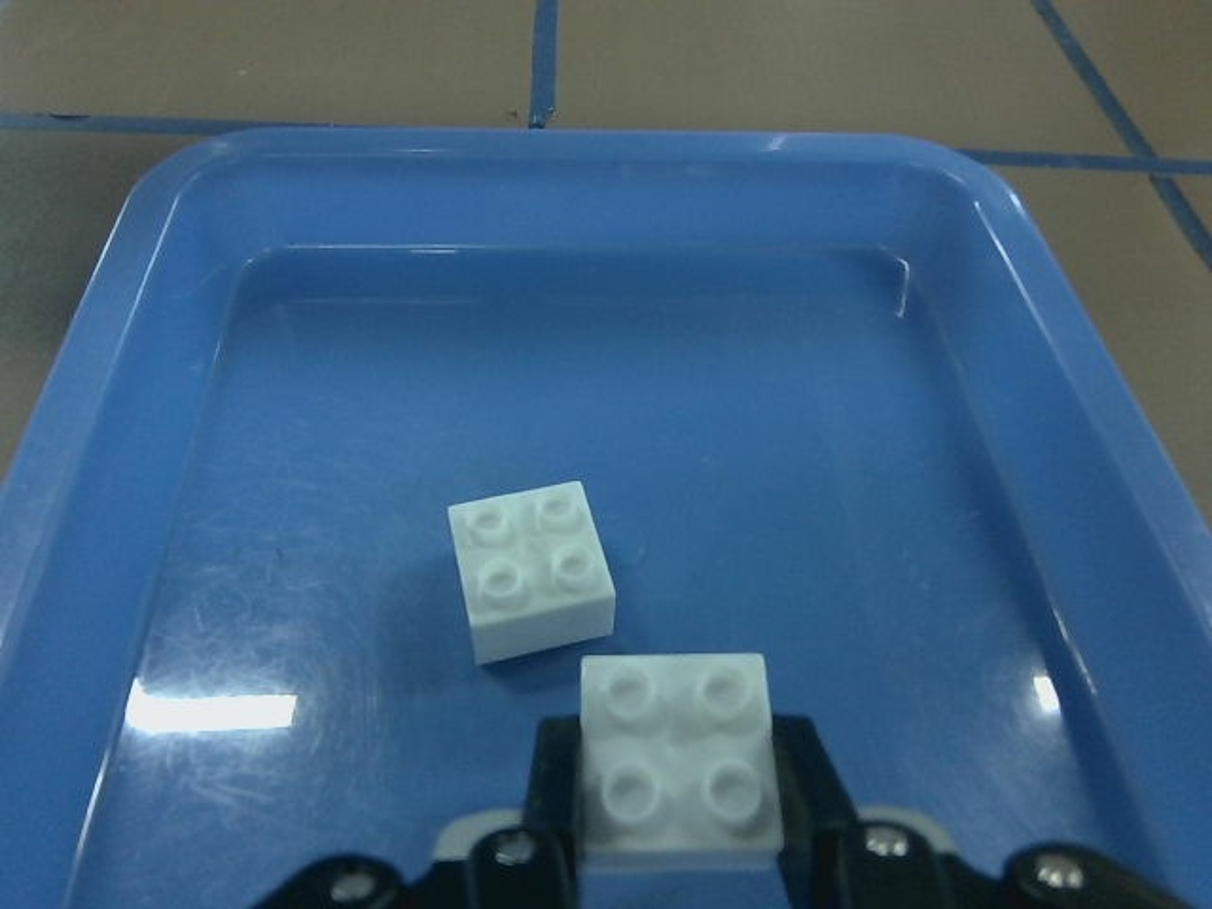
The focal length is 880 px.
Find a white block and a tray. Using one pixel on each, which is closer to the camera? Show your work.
White block: pixel (536, 582), depth ≈ 19.2 cm
Tray: pixel (809, 358), depth ≈ 26.7 cm
Compare the depths: 19.2 < 26.7
Closer to the camera: white block
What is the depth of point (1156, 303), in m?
0.293
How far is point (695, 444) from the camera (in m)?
0.244
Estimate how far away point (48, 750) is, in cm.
17.4
